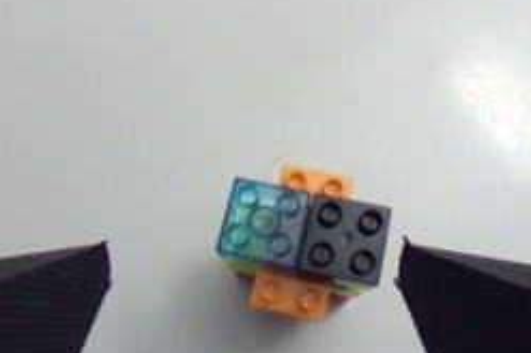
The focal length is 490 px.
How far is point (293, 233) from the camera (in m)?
0.183
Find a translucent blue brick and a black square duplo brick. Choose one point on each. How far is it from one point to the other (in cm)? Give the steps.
Translucent blue brick: pixel (265, 209), depth ≈ 18.6 cm
Black square duplo brick: pixel (347, 227), depth ≈ 18.0 cm
Difference across the image ≈ 3.2 cm
Depth difference = 18.6 - 18.0 = 0.6 cm
Straight-line distance = sqrt(difference across the image^2 + depth difference^2) = sqrt(3.2^2 + 0.6^2) = 3.3 cm
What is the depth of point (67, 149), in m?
0.306
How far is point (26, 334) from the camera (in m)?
0.073
